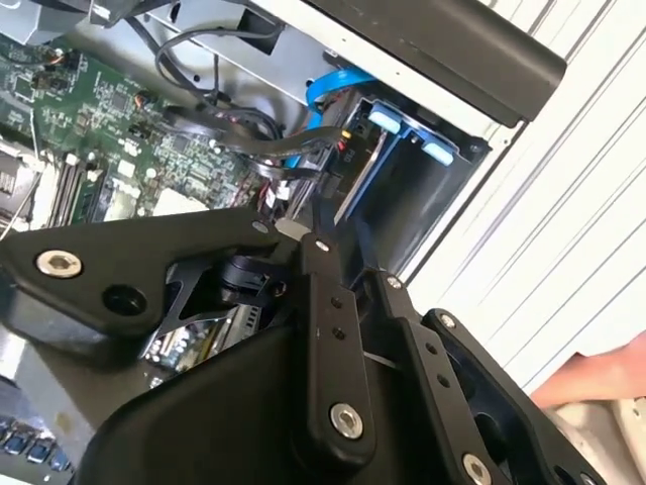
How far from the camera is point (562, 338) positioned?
0.43 metres

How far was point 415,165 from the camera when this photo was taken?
30.3 centimetres

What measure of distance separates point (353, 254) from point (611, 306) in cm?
39.9

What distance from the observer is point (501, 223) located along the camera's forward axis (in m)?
0.38

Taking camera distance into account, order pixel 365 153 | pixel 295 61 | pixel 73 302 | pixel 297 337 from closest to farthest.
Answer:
1. pixel 73 302
2. pixel 297 337
3. pixel 365 153
4. pixel 295 61

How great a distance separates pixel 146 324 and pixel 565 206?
0.39 meters

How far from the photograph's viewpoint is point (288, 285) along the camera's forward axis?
109mm

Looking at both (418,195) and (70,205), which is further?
(70,205)

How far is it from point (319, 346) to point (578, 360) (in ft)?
2.05

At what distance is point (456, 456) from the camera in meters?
0.07

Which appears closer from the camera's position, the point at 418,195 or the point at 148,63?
the point at 418,195

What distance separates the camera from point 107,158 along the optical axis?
0.36m

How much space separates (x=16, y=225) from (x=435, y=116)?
403mm

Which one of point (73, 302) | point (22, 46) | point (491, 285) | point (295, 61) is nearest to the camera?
point (73, 302)

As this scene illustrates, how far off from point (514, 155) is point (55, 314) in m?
0.37

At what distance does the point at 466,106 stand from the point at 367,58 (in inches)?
2.01

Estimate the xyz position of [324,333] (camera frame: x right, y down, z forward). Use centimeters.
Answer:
(0.1, 1.9, 8.2)

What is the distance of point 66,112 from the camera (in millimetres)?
342

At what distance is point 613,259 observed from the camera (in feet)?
1.26

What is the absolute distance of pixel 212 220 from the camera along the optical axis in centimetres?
10.3

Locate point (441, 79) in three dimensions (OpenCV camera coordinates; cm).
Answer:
(5.4, -7.3, 18.0)

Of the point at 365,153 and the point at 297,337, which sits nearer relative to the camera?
the point at 297,337

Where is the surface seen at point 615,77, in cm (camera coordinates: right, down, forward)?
(23.7, -13.2, 31.9)
